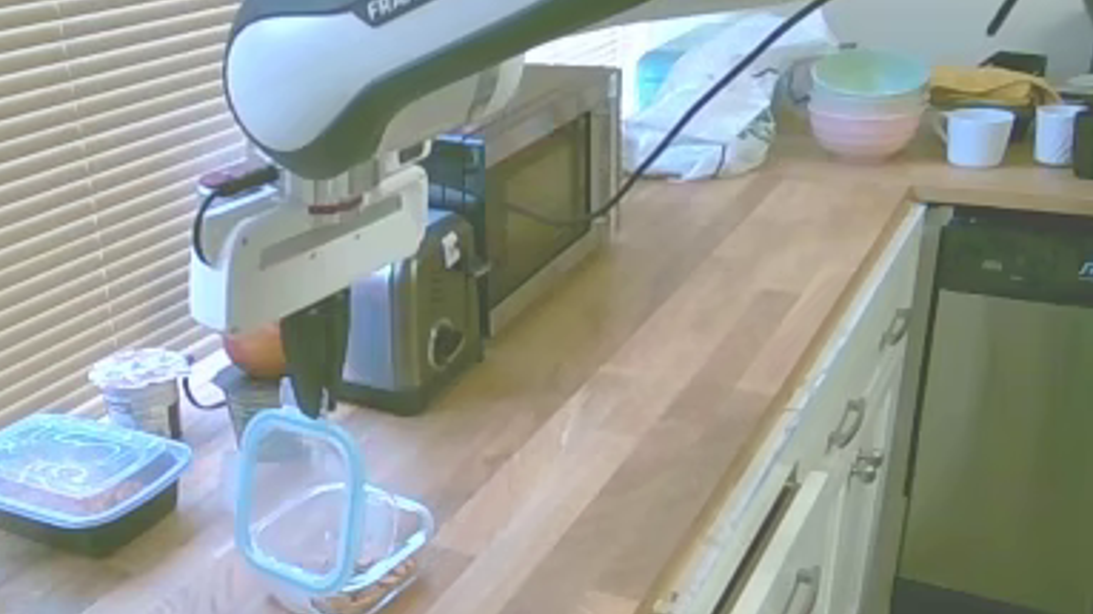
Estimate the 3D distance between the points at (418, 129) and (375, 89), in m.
0.069
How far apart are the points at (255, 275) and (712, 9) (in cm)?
32.2
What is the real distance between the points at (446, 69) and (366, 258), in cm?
28.2
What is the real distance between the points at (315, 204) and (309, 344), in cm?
10.5
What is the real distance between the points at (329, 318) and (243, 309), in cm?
9.5
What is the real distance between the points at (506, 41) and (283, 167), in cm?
14.2
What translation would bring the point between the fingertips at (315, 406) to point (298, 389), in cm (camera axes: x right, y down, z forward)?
-1.1, -1.2, -1.3
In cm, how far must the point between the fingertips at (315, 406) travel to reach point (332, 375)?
3.1
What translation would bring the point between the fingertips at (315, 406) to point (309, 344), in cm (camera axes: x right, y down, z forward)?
0.1, -4.3, -5.1
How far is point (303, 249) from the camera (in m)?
0.720
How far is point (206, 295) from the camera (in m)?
0.684
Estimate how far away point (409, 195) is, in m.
0.784
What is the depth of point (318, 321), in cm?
76.6
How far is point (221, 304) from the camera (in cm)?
67.9
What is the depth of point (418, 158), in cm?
75.4
